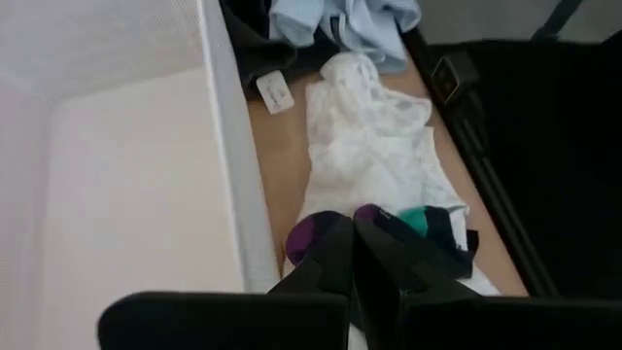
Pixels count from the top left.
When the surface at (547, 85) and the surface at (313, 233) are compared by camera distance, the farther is the surface at (547, 85).
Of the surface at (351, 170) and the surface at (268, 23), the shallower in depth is the surface at (351, 170).
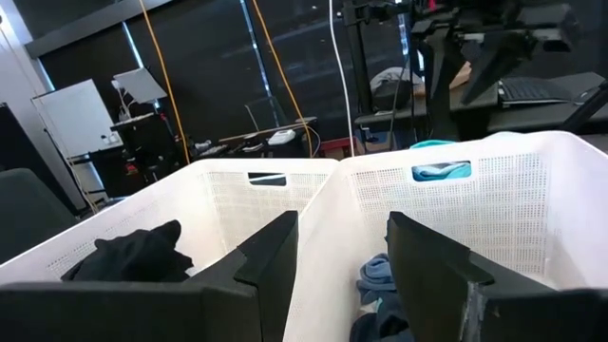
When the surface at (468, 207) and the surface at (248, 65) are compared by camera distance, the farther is the surface at (248, 65).
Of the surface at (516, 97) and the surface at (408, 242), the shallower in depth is the surface at (408, 242).
